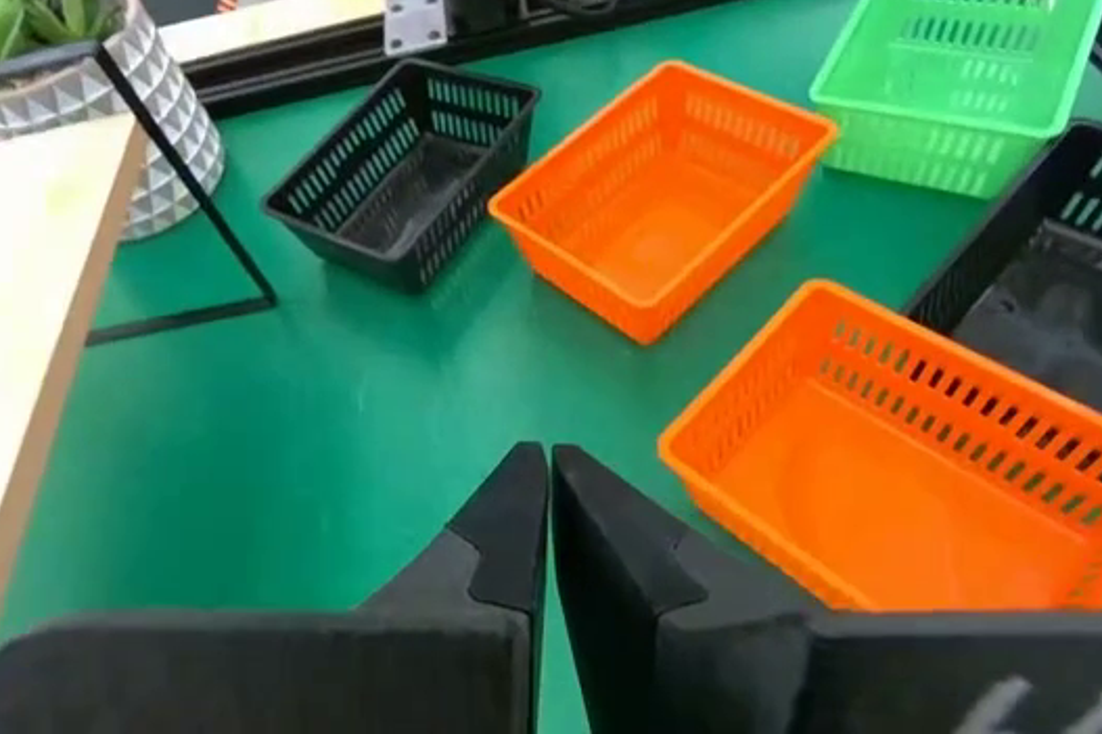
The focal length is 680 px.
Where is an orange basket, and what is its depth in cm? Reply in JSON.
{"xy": [655, 197], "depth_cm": 41.7}
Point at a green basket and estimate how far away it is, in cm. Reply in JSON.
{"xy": [948, 82], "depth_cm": 41.9}
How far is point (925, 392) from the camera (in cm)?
28.4
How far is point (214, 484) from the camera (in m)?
0.369
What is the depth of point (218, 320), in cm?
43.5
